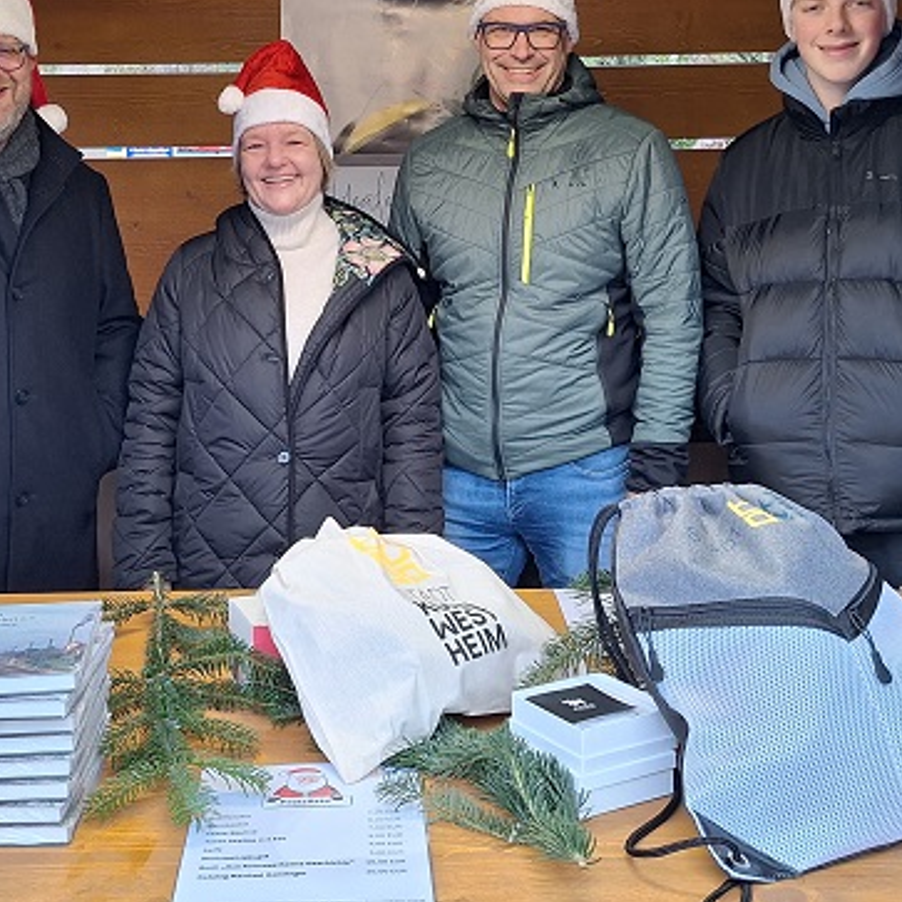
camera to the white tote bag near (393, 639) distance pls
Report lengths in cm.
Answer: 176.9 cm
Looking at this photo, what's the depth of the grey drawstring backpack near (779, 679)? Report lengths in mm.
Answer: 1619 mm
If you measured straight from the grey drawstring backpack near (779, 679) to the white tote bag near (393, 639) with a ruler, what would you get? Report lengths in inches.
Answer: 14.3 in
